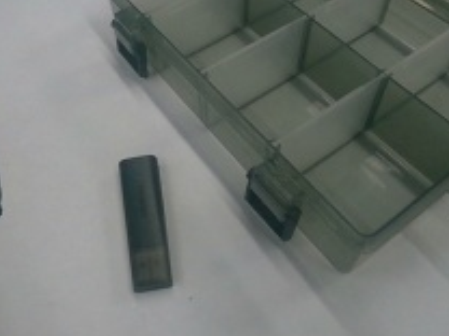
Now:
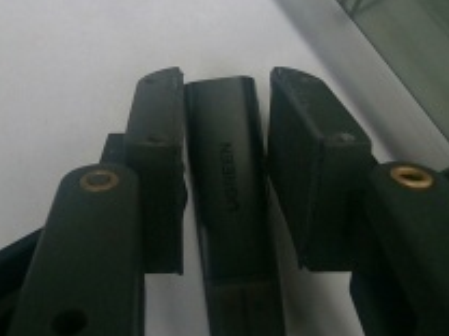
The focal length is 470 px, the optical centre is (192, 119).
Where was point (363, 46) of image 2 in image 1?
[215, 141]
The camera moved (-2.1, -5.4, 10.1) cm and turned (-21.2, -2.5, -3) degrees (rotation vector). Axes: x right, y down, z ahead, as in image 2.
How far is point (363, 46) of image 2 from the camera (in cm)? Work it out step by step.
In image 1: (215, 141)
Lens distortion: small
Corrected for the turn = (215, 141) rotated by (21.2, 2.5, 3) degrees = (241, -37)
Disparity in x = 241 - 363 = -122 px
Pixels from centre = 241 - 192 = 49 px
Depth = (focal length * move right - pixels from centre * move ahead) / disparity = (470 * (-2.1) - 49 * 10.1) / (-122) = (-987 - 494.9) / (-122) = -1481.9 / (-122) = 12.1 cm
